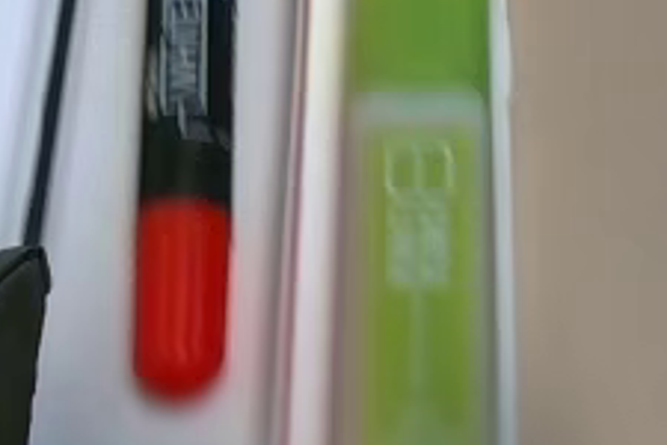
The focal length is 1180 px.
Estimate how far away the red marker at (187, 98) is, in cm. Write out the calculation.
True size ~ 1.6 cm
Edge pixels: (145, 97), (231, 101)
Size in the image = sqrt((231 - 145)**2 + (101 - 97)**2) = 86 px
Distance from the camera = focal length * true size / size in the image = 1180 * 1.6 / 86 = 22.0 cm
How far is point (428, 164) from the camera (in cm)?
21.2
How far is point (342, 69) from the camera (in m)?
0.229
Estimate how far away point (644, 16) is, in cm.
23.3
